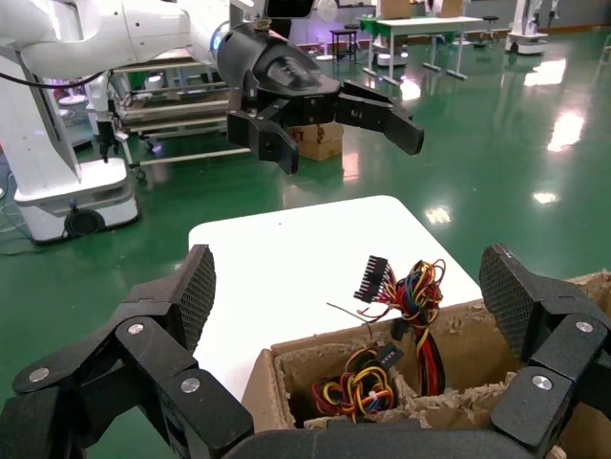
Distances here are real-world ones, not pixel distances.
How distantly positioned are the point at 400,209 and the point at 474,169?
2026 millimetres

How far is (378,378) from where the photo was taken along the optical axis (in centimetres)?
33.8

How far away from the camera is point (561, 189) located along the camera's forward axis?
8.486ft

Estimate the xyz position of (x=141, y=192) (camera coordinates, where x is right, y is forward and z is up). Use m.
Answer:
(-1.082, 2.791, 0.243)

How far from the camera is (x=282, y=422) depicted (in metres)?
0.31

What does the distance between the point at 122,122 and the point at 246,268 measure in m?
2.37

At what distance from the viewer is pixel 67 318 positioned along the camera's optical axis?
5.899 feet

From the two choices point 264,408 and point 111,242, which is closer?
point 264,408

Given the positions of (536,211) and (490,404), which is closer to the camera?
(490,404)

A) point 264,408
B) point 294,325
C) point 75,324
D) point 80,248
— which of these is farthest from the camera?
point 80,248

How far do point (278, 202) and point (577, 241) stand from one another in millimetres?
1696

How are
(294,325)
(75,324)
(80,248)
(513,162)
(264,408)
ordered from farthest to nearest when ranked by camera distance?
(513,162), (80,248), (75,324), (294,325), (264,408)

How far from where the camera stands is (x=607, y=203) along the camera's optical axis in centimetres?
242.1

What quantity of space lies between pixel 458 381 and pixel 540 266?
1813 mm

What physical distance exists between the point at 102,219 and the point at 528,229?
2369 mm

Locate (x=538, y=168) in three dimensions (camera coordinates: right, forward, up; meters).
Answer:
(1.629, 2.839, 0.423)

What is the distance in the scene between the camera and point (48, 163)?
208.0 cm

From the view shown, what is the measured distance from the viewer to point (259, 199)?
268.9 centimetres

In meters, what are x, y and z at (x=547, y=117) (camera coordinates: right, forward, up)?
(2.190, 3.679, 1.015)

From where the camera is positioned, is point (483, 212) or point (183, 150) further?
point (183, 150)

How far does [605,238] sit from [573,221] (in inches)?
7.73

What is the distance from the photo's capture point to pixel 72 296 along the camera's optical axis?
1917mm

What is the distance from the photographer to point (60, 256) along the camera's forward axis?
2.19 metres
